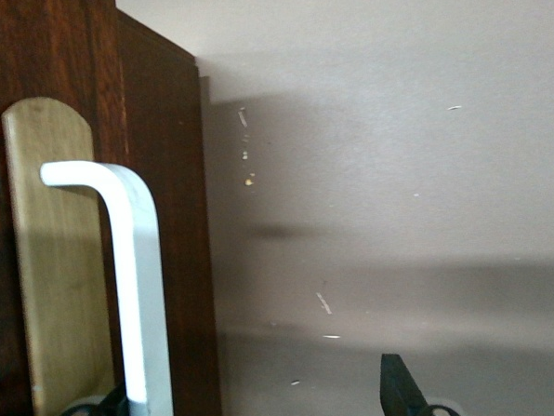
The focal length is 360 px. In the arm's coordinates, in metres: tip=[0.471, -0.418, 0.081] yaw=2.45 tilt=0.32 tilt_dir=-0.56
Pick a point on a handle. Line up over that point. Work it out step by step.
Handle: at (138, 306)
Where the gripper would land: (324, 298)
Error right in the picture ≈ -0.024 m
Error up in the picture ≈ 0.043 m (as if seen from straight overhead; perspective puts the point's pixel below the landing spot)
Picture right, in the arm's axes = (cos(yaw), sin(yaw)) = (cos(2.45), sin(2.45)) = (-0.770, 0.638)
Picture up, in the arm's axes = (-sin(yaw), cos(yaw)) = (-0.638, -0.770)
Move = error right · picture right + error up · picture up = -0.024 · (-0.770, 0.638) + 0.043 · (-0.638, -0.770) = (-0.009, -0.048) m
Goal = tip + move = (0.471, -0.418) + (-0.009, -0.048) = (0.462, -0.466) m
Length of the move = √((-0.009)² + (-0.048)²) = 0.049 m
Lined up before moving (within 0.02 m)? 0.049 ≥ 0.02, so no
